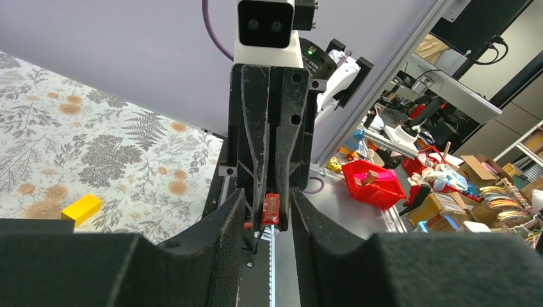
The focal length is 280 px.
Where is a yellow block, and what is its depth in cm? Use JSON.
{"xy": [84, 208], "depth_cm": 43.1}
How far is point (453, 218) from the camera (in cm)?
233.3
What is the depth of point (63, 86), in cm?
64.7
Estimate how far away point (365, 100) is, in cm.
77.6
